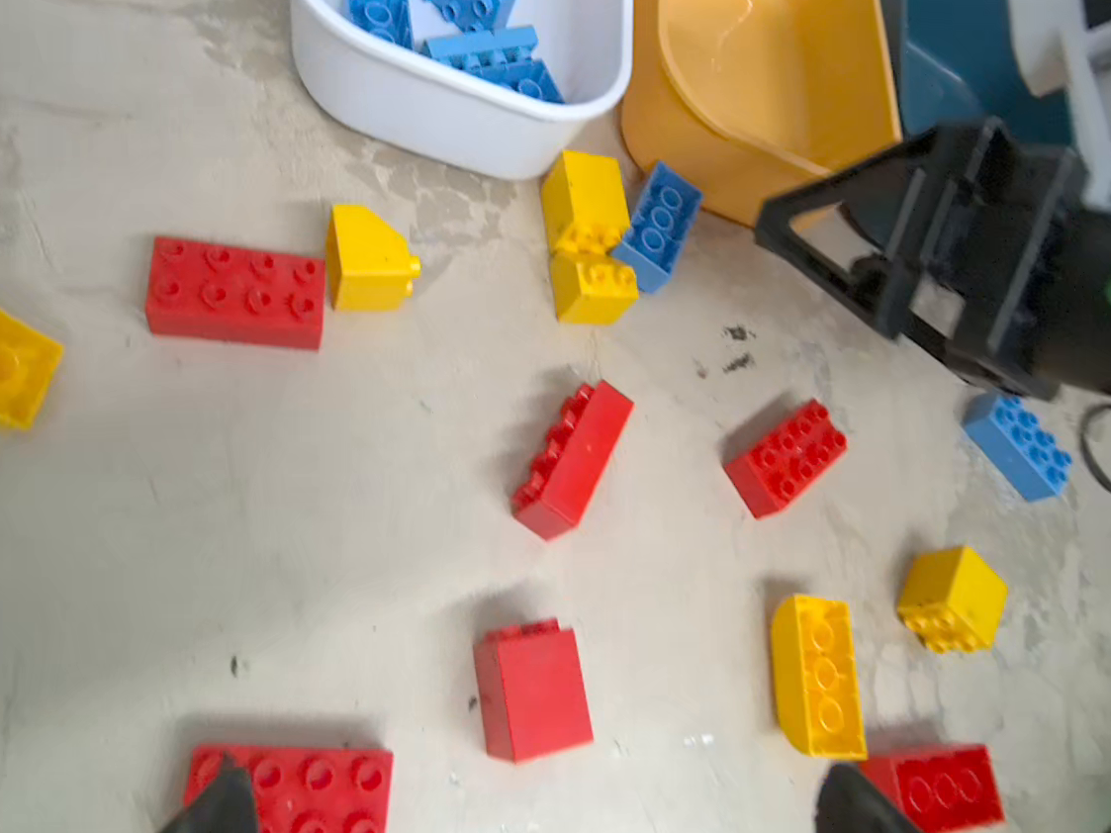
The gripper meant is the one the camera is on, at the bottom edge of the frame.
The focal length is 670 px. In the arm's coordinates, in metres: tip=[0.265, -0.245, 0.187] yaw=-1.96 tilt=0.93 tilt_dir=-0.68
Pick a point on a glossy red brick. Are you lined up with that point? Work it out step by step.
Glossy red brick: at (319, 786)
Spot straight below the gripper: (368, 758)
Offset right in the image ≈ -0.014 m
Offset up in the image ≈ -0.008 m
Image right, in the arm's axes = (cos(yaw), sin(yaw)) = (cos(-1.96), sin(-1.96)) = (-0.379, -0.925)
Image up, in the arm's axes = (-sin(yaw), cos(yaw)) = (0.925, -0.379)
Move = offset right * image right + offset up * image up = -0.014 * (-0.379, -0.925) + (-0.008) * (0.925, -0.379) = (-0.002, 0.016) m
Target = tip + move = (0.265, -0.245) + (-0.002, 0.016) = (0.263, -0.229) m
Length of the move = sqrt((-0.002)^2 + 0.016^2) = 0.016 m
Lined up (within 0.02 m)? 0.016 < 0.02, so yes
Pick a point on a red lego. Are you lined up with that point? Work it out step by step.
Red lego: at (246, 296)
Spot straight below the gripper: (368, 758)
Offset right in the image ≈ -0.060 m
Offset up in the image ≈ 0.152 m
Image right, in the arm's axes = (cos(yaw), sin(yaw)) = (cos(-1.96), sin(-1.96)) = (-0.379, -0.925)
Image up, in the arm's axes = (-sin(yaw), cos(yaw)) = (0.925, -0.379)
Move = offset right * image right + offset up * image up = -0.060 * (-0.379, -0.925) + 0.152 * (0.925, -0.379) = (0.163, -0.002) m
Target = tip + move = (0.265, -0.245) + (0.163, -0.002) = (0.428, -0.247) m
Length of the move = sqrt(0.163^2 + (-0.002)^2) = 0.163 m
Lined up (within 0.02 m)? 0.163 >= 0.02, so no
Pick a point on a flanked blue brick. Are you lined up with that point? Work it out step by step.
Flanked blue brick: at (648, 250)
Spot straight below the gripper: (368, 758)
Offset right in the image ≈ 0.123 m
Offset up in the image ≈ 0.220 m
Image right, in the arm's axes = (cos(yaw), sin(yaw)) = (cos(-1.96), sin(-1.96)) = (-0.379, -0.925)
Image up, in the arm's axes = (-sin(yaw), cos(yaw)) = (0.925, -0.379)
Move = offset right * image right + offset up * image up = 0.123 * (-0.379, -0.925) + 0.220 * (0.925, -0.379) = (0.157, -0.197) m
Target = tip + move = (0.265, -0.245) + (0.157, -0.197) = (0.422, -0.442) m
Length of the move = sqrt(0.157^2 + (-0.197)^2) = 0.252 m
Lined up (within 0.02 m)? 0.252 >= 0.02, so no
